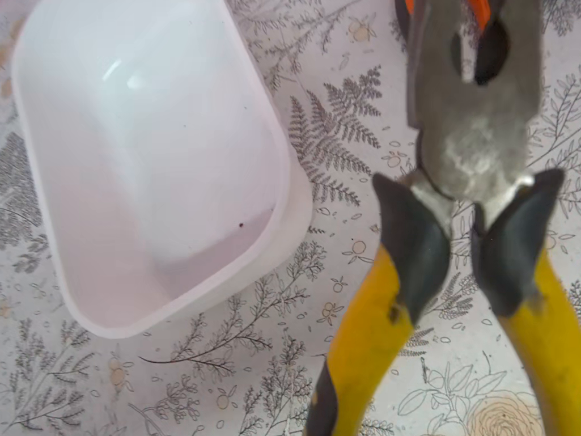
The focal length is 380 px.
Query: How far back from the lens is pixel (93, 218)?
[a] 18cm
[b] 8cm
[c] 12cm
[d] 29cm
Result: [d]
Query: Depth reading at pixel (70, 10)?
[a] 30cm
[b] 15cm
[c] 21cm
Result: [a]
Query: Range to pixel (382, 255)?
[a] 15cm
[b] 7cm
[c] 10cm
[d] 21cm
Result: [b]
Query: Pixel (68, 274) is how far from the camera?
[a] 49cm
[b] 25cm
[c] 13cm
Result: [b]
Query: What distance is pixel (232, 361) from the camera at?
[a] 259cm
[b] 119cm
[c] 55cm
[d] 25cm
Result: [d]
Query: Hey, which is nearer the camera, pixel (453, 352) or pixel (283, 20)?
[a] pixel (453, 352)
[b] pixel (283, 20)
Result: [a]
